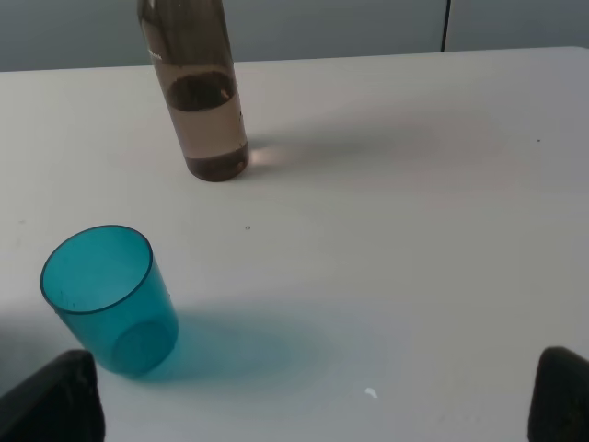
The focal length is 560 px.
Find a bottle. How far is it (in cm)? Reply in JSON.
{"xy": [185, 31], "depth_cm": 41.5}
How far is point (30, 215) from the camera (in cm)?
49.9
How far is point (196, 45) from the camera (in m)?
0.42
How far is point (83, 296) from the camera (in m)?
0.39
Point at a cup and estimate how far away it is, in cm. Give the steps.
Pixel: (103, 285)
Edge pixels: (70, 237), (166, 355)
Size in pixels = √((166 − 70)² + (355 − 237)²) = 152 px
Real size ≈ 10.8 cm
Distance = focal length × real size ÷ size in pixels = 560 × 10.8 ÷ 152 = 39.8 cm
